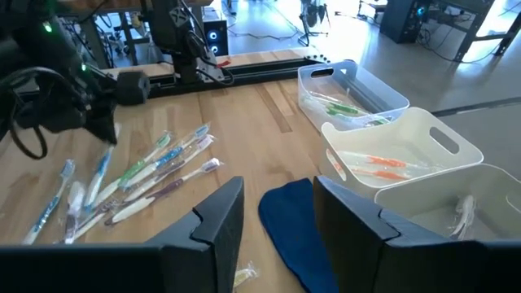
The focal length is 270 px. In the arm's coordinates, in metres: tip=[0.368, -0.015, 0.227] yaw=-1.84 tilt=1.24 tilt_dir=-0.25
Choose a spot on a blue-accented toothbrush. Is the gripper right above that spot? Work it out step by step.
Blue-accented toothbrush: pixel (174, 151)
Where the gripper would land: below the image
Offset right in the image: about -0.169 m
Offset up in the image: about 0.278 m
Image right, in the arm's axes = (cos(yaw), sin(yaw)) = (cos(-1.84), sin(-1.84)) = (-0.266, -0.964)
Image up, in the arm's axes = (-sin(yaw), cos(yaw)) = (0.964, -0.266)
Move = offset right * image right + offset up * image up = -0.169 * (-0.266, -0.964) + 0.278 * (0.964, -0.266) = (0.313, 0.089) m
Goal = tip + move = (0.368, -0.015) + (0.313, 0.089) = (0.681, 0.074) m
Length of the move = sqrt(0.313^2 + 0.089^2) = 0.325 m
Lined up (within 0.02 m)? 0.325 >= 0.02, so no
